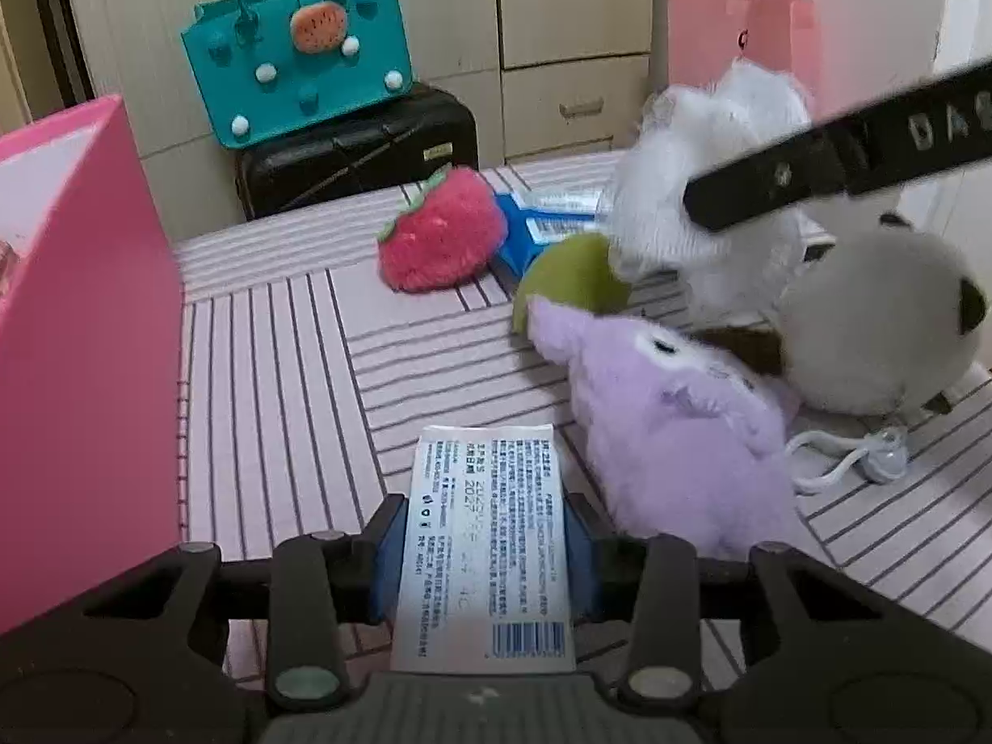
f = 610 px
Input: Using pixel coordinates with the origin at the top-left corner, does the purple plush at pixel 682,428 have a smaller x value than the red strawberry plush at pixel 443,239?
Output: no
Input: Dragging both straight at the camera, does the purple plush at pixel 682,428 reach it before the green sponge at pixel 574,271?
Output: yes
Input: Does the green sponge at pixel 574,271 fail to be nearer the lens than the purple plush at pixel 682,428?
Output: yes
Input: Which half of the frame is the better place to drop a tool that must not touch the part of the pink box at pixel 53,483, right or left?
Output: right
